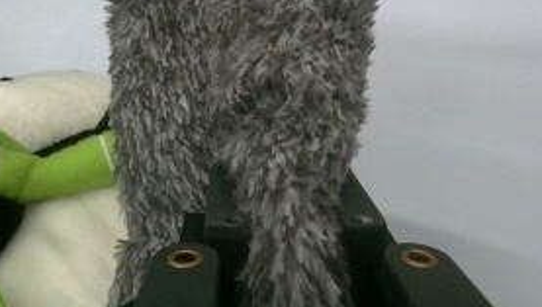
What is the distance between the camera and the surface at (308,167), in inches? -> 3.1 inches
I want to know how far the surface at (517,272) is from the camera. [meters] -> 0.180 meters
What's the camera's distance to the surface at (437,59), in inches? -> 9.4 inches
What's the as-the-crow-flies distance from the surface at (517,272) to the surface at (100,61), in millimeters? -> 312 millimeters
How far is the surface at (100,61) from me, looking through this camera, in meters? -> 0.337 meters
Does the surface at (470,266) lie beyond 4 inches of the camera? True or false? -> true
